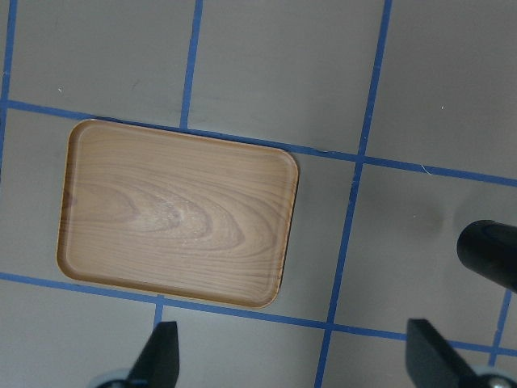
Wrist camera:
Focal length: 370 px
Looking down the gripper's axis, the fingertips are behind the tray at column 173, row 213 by 35.6 centimeters.
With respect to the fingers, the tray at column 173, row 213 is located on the left.
